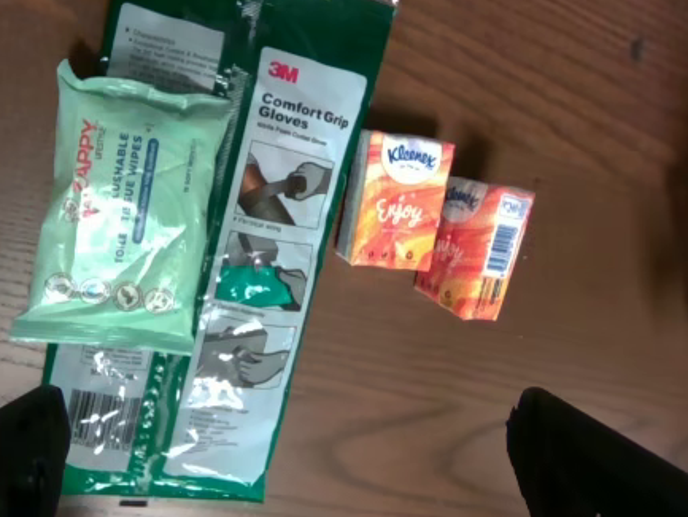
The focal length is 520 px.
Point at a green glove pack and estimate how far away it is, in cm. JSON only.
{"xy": [240, 26], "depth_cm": 25.4}
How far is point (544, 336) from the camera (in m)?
0.370
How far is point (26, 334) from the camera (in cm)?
24.1
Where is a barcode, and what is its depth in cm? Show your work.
Position in the image: (102, 414)
Opposite edges: (99, 446), (106, 395)
Size in the image = sqrt((106 - 99)^2 + (446 - 395)^2) = 51 px
Physical size ≈ 2.9 cm
Distance = focal length * physical size / size in the image = 520 * 2.9 / 51 = 29.6 cm
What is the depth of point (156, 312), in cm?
25.4
